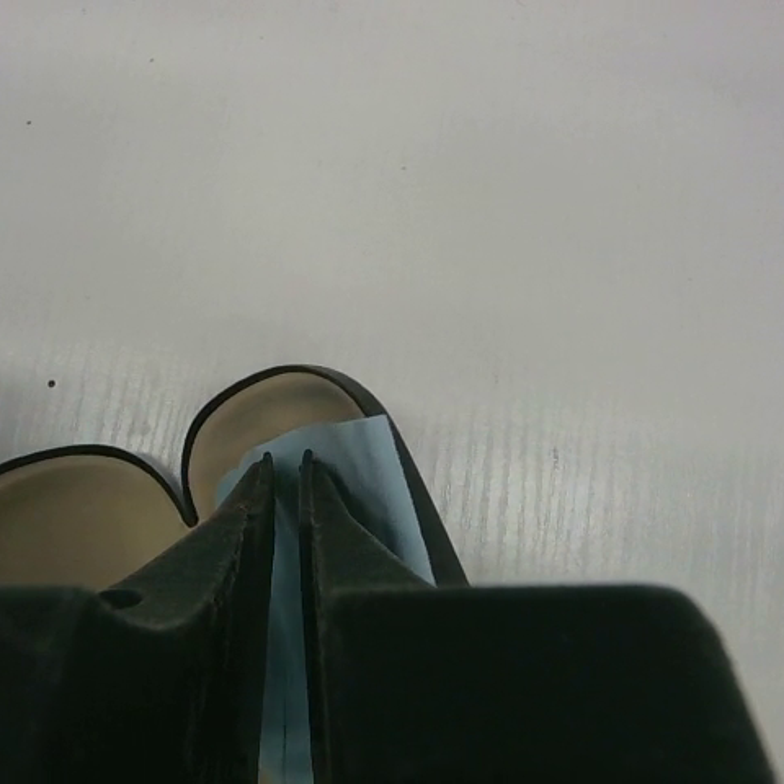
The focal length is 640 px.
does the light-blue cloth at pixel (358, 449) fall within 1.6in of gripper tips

yes

